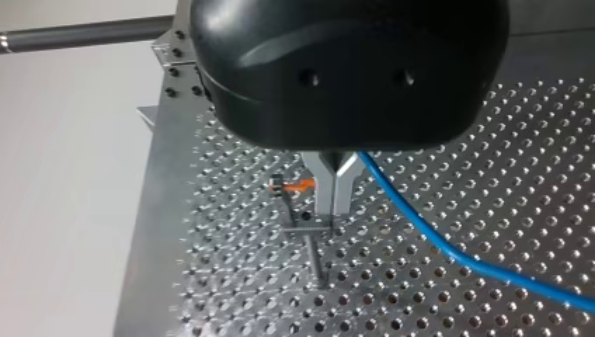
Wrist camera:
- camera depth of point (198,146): 43.8 centimeters
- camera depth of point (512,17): 48.1 centimeters
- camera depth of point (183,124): 45.5 centimeters
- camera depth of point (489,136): 41.0 centimeters
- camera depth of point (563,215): 36.5 centimeters
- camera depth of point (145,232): 39.7 centimeters
